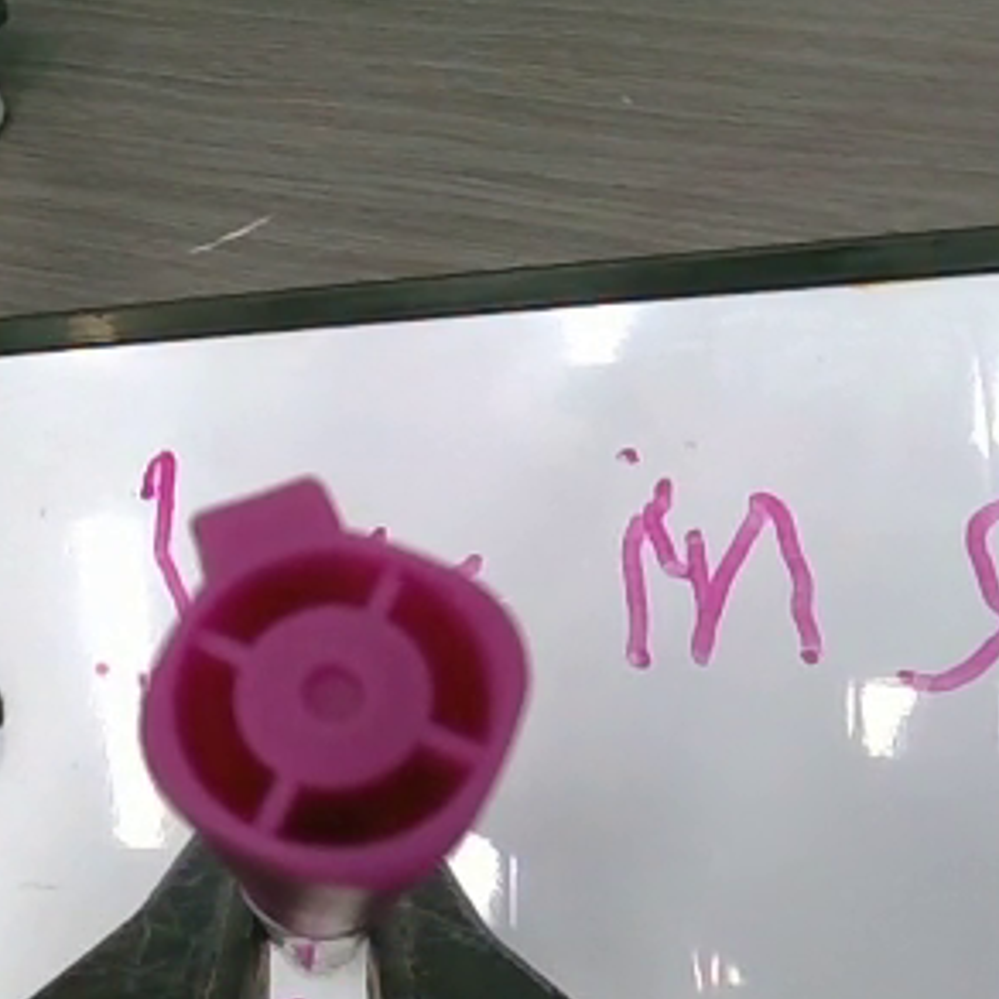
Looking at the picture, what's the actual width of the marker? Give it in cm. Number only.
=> 1.6
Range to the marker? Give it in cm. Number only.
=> 6.2
